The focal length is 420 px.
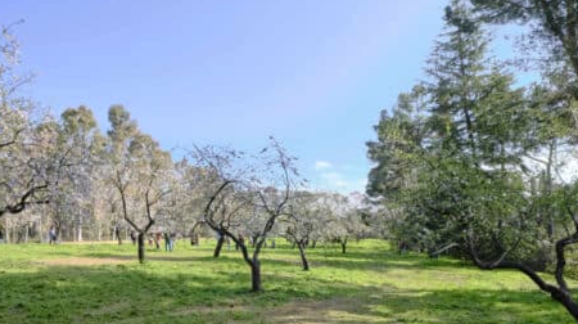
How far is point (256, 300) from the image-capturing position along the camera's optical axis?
40.4 ft

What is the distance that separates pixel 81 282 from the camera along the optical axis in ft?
41.8

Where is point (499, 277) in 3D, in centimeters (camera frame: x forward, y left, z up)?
(2147, -1022, -570)

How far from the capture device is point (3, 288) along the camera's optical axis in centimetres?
1079

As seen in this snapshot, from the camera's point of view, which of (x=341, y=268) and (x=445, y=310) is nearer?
(x=445, y=310)

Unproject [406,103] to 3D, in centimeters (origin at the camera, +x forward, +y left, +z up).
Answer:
(4539, -1195, 595)

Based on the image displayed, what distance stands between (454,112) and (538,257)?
1146 cm

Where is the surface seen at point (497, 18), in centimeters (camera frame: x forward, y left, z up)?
(1671, -758, 522)

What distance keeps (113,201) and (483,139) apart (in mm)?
42502

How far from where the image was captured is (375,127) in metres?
52.5

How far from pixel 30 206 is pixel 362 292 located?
11.8 metres

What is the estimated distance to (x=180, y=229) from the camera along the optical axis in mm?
29896

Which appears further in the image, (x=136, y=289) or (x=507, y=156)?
(x=136, y=289)

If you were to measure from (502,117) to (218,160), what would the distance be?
39.7 feet

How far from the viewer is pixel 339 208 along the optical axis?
133 ft

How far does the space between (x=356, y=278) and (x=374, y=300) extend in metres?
5.02

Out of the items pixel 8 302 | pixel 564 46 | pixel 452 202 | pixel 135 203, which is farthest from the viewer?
pixel 135 203

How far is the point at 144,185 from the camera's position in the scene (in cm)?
3255

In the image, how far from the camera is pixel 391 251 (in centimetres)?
3978

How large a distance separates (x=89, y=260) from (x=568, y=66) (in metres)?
21.9

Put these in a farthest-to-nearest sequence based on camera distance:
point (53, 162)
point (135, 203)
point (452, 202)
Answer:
point (135, 203), point (53, 162), point (452, 202)

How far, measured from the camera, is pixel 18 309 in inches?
362

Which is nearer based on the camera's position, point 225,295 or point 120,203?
point 225,295
